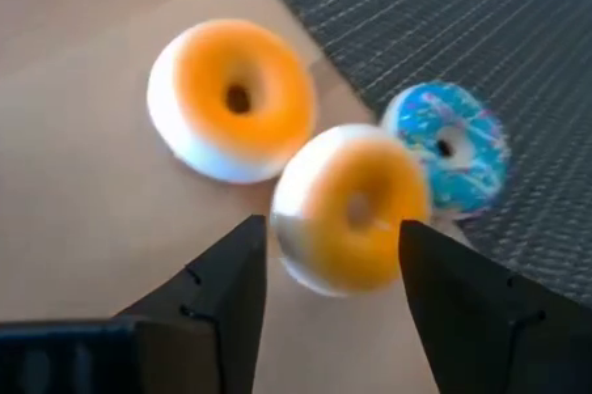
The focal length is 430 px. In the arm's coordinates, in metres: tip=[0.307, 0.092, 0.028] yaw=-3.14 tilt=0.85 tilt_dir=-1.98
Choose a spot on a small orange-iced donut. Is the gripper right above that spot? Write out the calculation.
Small orange-iced donut: pixel (351, 221)
Where the gripper would land: (340, 236)
Offset right in the image ≈ 0.005 m
Offset up in the image ≈ 0.005 m
Image right, in the arm's axes = (cos(yaw), sin(yaw)) = (cos(-3.14), sin(-3.14)) = (-1.000, -0.002)
Image up, in the arm's axes = (-sin(yaw), cos(yaw)) = (0.002, -1.000)
Move = offset right × image right + offset up × image up = 0.005 × (-1.000, -0.002) + 0.005 × (0.002, -1.000) = (-0.005, -0.005) m
Target = tip + move = (0.307, 0.092) + (-0.005, -0.005) = (0.302, 0.087) m
Distance to move = √((-0.005)² + (-0.005)²) = 0.007 m
Lined up (within 0.02 m)? 0.007 < 0.02, so yes
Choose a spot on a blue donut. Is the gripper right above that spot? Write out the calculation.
Blue donut: pixel (444, 159)
Where the gripper would land: (340, 236)
Offset right in the image ≈ 0.054 m
Offset up in the image ≈ 0.038 m
Image right, in the arm's axes = (cos(yaw), sin(yaw)) = (cos(-3.14), sin(-3.14)) = (-1.000, -0.002)
Image up, in the arm's axes = (-sin(yaw), cos(yaw)) = (0.002, -1.000)
Move = offset right × image right + offset up × image up = 0.054 × (-1.000, -0.002) + 0.038 × (0.002, -1.000) = (-0.054, -0.038) m
Target = tip + move = (0.307, 0.092) + (-0.054, -0.038) = (0.253, 0.054) m
Distance to move = √((-0.054)² + (-0.038)²) = 0.066 m
Lined up (within 0.02 m)? 0.066 ≥ 0.02, so no
